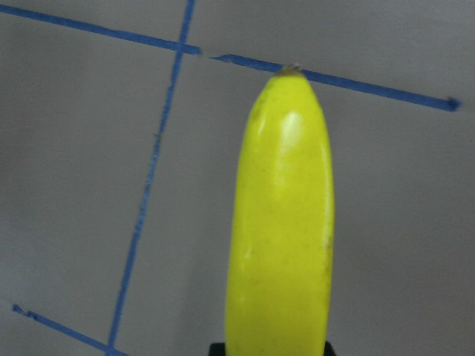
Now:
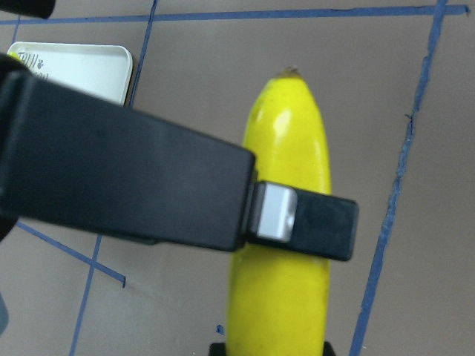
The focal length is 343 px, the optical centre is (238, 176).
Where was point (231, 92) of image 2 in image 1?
[16, 94]
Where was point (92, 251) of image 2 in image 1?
out of view
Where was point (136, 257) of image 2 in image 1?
out of view
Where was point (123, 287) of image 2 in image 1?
out of view
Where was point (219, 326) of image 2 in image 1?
[14, 307]
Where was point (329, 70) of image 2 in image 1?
[99, 86]
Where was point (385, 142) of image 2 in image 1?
[139, 156]
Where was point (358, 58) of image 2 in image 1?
[121, 79]
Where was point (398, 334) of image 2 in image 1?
[144, 304]
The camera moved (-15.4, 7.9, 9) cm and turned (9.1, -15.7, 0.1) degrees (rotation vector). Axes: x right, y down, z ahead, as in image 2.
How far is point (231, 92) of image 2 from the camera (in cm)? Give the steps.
Match in image 1: (16, 94)
Lens distortion: small
With the camera's turn undone = (16, 94) rotated by (-9.1, 15.7, -0.1) degrees = (135, 157)
Disparity in x = 135 - 231 = -96 px
Pixels from centre = 135 - 238 = -103 px
Depth = (focal length * move right - pixels from centre * move ahead) / disparity = (343 * (-15.4) - (-103) * 9) / (-96) = (-5282.2 - (-927)) / (-96) = -4355.2 / (-96) = 45.4 cm
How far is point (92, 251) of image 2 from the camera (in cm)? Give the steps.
Match in image 1: out of view, so can't triangulate
Depth ≈ 54.5 cm
